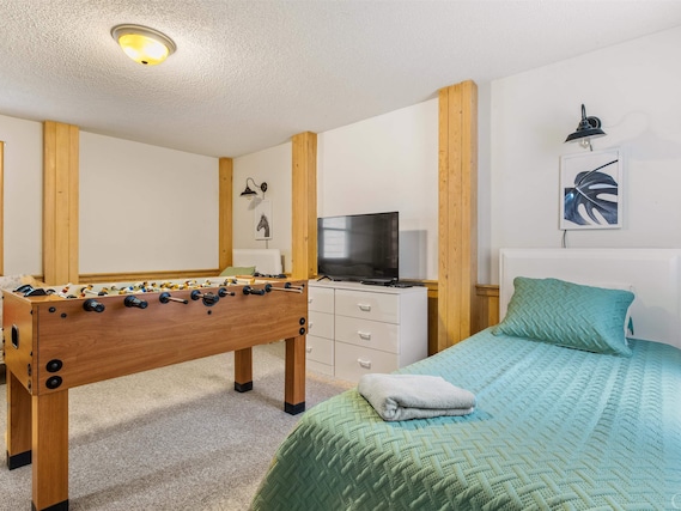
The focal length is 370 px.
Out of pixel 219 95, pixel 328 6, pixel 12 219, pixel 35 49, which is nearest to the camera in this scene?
pixel 328 6

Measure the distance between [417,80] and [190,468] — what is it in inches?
119

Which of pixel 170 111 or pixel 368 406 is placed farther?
pixel 170 111

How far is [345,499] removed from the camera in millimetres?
1046

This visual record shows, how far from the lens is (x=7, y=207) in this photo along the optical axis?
3889mm

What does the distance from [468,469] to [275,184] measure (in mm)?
4415

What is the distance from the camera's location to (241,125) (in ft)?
13.3

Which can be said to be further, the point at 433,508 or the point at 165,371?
the point at 165,371

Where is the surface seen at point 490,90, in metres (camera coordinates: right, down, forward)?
(1.22, -1.35, 2.96)

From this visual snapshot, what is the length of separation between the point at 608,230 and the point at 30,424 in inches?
144

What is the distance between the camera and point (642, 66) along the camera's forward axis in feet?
7.52

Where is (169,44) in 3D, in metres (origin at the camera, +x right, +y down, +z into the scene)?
(-1.10, -1.36, 2.43)

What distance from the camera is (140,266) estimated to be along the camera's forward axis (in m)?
4.84

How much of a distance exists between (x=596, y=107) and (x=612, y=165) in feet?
1.42

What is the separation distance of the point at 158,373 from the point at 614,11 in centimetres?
438

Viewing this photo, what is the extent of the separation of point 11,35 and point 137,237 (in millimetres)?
2754

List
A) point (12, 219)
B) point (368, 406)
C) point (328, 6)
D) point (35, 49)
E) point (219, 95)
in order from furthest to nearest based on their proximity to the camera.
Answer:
point (12, 219)
point (219, 95)
point (35, 49)
point (328, 6)
point (368, 406)

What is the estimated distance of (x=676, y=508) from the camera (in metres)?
0.73

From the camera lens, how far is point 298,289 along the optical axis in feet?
8.60

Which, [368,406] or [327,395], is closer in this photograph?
[368,406]

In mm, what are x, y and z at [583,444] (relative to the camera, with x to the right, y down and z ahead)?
(668, 519, 984)

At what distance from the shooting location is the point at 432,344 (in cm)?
328

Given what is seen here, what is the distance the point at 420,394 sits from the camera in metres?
1.18
